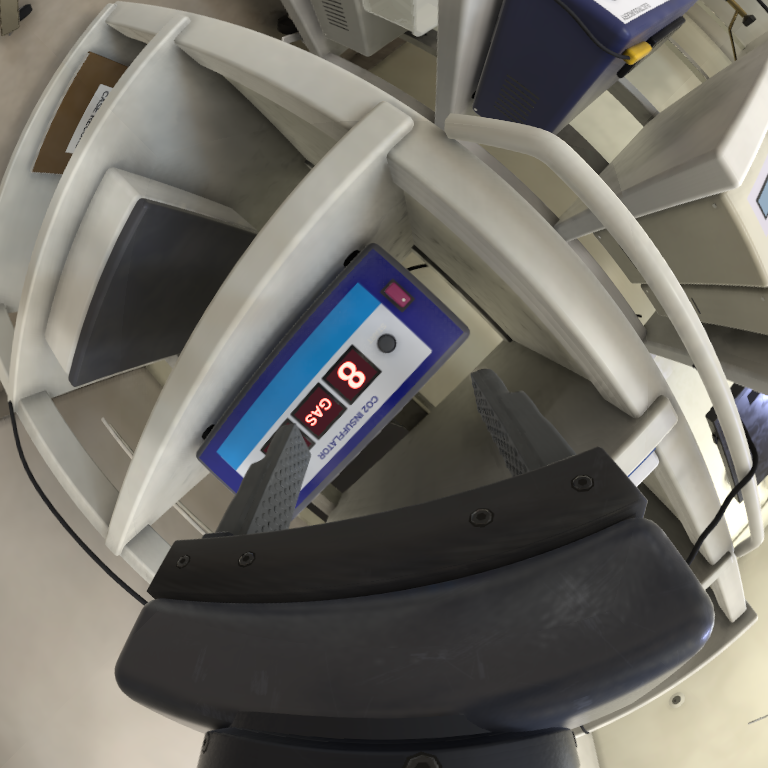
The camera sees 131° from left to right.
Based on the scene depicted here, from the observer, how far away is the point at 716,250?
228 millimetres

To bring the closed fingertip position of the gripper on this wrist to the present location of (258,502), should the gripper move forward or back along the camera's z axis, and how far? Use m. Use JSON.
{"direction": "back", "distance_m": 0.051}

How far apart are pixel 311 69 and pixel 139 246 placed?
0.236 meters

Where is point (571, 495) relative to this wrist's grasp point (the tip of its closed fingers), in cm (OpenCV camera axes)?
(3.4, 0.5, -10.2)

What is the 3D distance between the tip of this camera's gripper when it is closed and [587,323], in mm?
144

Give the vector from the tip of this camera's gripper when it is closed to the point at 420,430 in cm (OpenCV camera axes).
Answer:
(7.1, 7.7, 50.3)

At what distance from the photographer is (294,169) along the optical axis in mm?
544

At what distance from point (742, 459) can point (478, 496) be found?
271 mm

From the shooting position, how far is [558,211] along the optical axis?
800 mm

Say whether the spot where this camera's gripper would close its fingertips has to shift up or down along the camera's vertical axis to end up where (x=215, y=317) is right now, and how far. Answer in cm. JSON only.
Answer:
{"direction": "up", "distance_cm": 6.0}

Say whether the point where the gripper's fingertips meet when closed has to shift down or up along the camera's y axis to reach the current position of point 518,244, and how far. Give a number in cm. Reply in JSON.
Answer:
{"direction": "up", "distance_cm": 10.0}

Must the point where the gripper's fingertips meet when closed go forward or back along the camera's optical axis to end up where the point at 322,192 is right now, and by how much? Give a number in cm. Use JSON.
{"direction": "forward", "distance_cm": 2.2}

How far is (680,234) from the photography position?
0.891 ft

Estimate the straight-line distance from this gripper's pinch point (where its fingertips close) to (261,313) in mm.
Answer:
135

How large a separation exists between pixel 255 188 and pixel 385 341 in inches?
17.36

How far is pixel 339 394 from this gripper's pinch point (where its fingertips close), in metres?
0.153

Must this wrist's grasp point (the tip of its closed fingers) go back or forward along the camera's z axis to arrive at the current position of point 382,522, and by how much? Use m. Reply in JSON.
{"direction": "back", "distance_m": 0.092}

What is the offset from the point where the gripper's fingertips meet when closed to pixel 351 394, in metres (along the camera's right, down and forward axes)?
(-0.030, -0.006, 0.146)

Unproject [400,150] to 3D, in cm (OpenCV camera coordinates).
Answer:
(1.0, -14.5, 17.4)

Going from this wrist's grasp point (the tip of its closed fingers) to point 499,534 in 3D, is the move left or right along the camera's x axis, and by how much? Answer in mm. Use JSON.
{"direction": "right", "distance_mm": 19}
